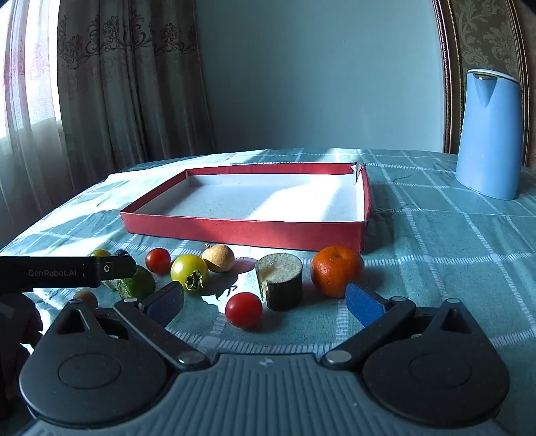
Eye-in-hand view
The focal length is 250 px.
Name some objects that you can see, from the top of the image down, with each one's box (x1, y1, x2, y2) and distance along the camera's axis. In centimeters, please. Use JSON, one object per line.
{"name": "gray curtain", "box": [58, 0, 214, 190], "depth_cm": 89.7}
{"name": "brown round fruit", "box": [201, 243, 235, 273], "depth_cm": 22.2}
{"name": "red cherry tomato", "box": [145, 248, 171, 275], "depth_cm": 23.5}
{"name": "yellow-green tomato", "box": [170, 254, 208, 292], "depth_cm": 20.2}
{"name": "dark green fruit", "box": [103, 265, 156, 300], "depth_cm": 20.0}
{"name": "brown round fruit", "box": [73, 290, 98, 310], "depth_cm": 18.0}
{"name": "red cherry tomato", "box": [225, 292, 263, 329], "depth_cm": 16.7}

